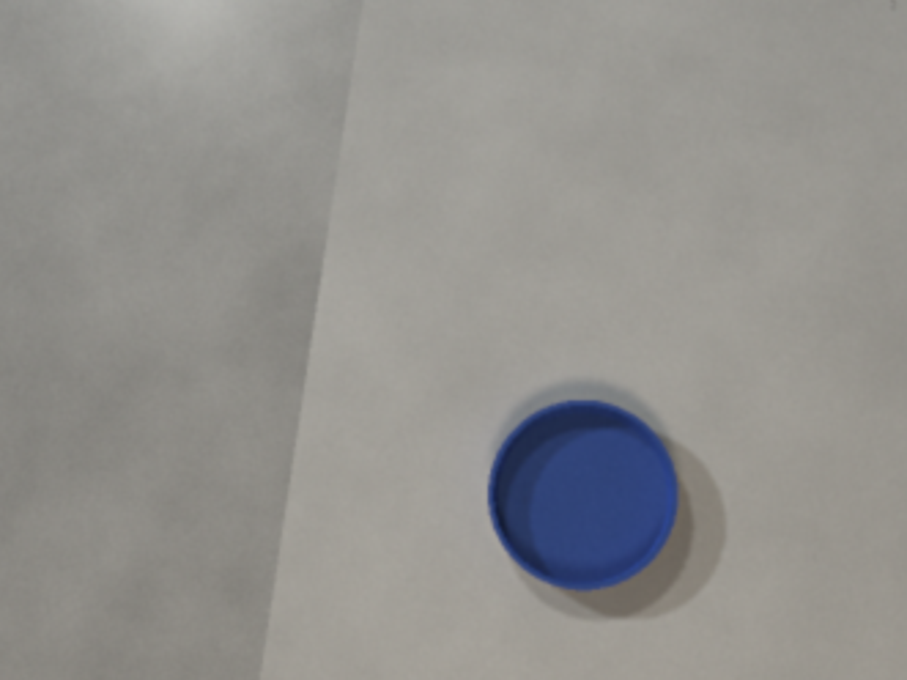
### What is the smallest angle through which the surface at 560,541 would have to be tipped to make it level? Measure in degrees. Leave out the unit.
0

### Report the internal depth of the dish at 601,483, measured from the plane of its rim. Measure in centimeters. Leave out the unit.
0.6

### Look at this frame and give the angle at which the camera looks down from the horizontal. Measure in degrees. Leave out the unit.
74

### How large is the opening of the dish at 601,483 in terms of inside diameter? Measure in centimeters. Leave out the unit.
4.8

